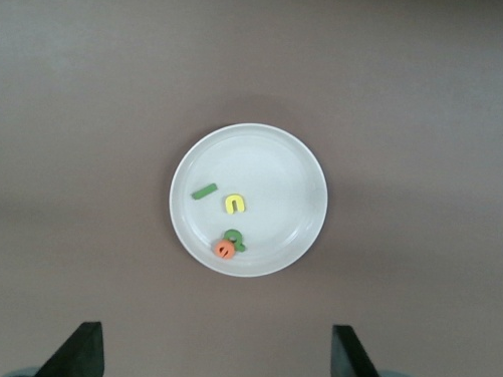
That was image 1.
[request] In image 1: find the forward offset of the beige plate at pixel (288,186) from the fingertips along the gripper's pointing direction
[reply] approx. 34.6 cm
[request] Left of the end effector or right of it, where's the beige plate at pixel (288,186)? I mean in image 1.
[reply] right
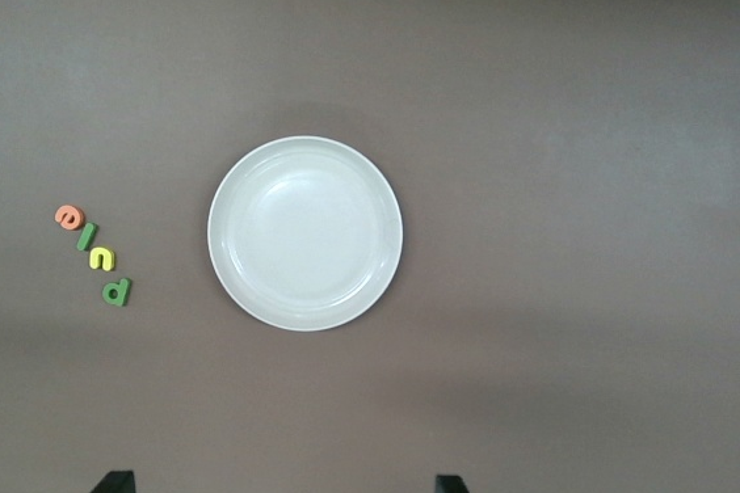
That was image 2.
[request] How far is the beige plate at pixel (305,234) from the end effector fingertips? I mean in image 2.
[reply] approx. 39.5 cm
